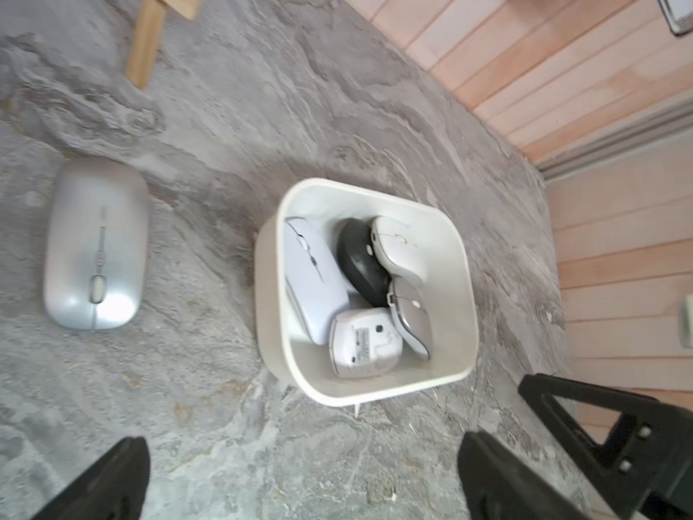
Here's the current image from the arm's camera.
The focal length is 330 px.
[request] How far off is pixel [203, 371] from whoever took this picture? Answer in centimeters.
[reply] 24.0 cm
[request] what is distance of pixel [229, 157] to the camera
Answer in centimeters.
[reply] 28.8 cm
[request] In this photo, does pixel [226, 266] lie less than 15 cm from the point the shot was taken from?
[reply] No
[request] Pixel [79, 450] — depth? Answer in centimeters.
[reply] 18.3 cm
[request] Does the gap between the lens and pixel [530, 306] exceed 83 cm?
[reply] No
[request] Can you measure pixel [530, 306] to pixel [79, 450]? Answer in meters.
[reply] 0.643 m
